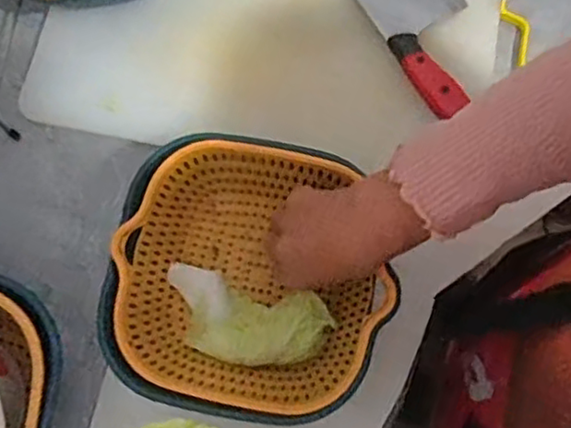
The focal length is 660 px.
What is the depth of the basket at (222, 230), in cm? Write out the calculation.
Endpoints: (102, 282), (399, 282)
True size ≈ 24.6 cm
Size in the image = 399 − 102 = 297 px
Depth = focal length × true size ÷ size in the image = 660 × 24.6 ÷ 297 = 54.7 cm
